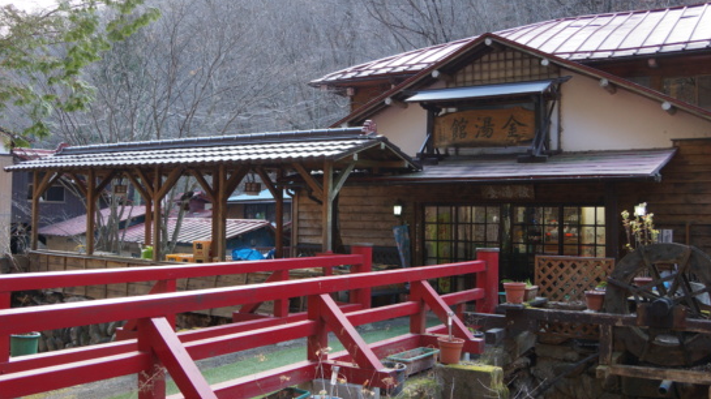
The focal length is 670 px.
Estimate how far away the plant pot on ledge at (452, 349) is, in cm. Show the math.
Opposite edges: (449, 337), (449, 365)
True size ≈ 26.4 cm
Apparent size = 365 - 337 = 28 px
Distance = focal length · true size / apparent size = 670 · 26.4 / 28 = 631.7 cm
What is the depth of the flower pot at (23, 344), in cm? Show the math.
Opposite edges: (10, 344), (39, 344)
True size ≈ 34.9 cm
Apparent size = 39 - 10 = 29 px
Distance = focal length · true size / apparent size = 670 · 34.9 / 29 = 806.3 cm
